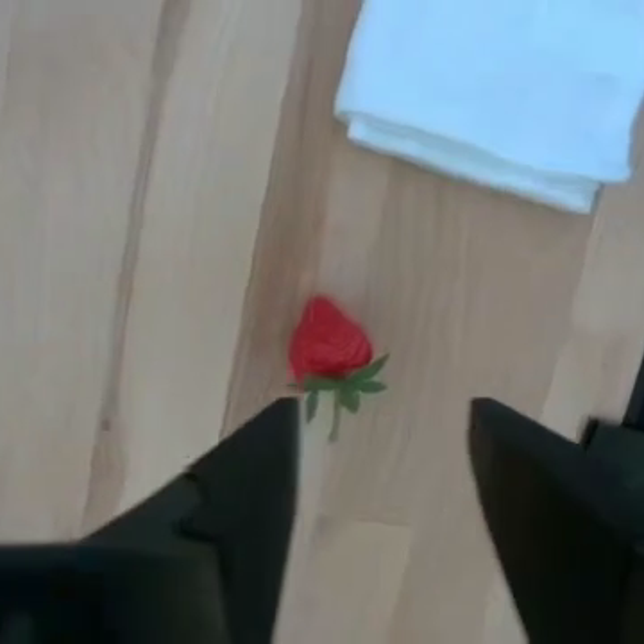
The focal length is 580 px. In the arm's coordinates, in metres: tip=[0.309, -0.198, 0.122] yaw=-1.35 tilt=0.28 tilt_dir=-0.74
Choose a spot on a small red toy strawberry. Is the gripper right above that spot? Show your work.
Small red toy strawberry: at (335, 367)
Spot straight below the gripper: (295, 325)
Offset right in the image ≈ 0.012 m
Offset up in the image ≈ -0.014 m
Image right, in the arm's axes = (cos(yaw), sin(yaw)) = (cos(-1.35), sin(-1.35)) = (0.219, -0.976)
Image up, in the arm's axes = (-sin(yaw), cos(yaw)) = (0.976, 0.219)
Move = offset right × image right + offset up × image up = 0.012 × (0.219, -0.976) + (-0.014) × (0.976, 0.219) = (-0.011, -0.015) m
Target = tip + move = (0.309, -0.198) + (-0.011, -0.015) = (0.298, -0.213) m
Distance to move = √((-0.011)² + (-0.015)²) = 0.019 m
Lined up (within 0.02 m)? 0.019 < 0.02, so yes
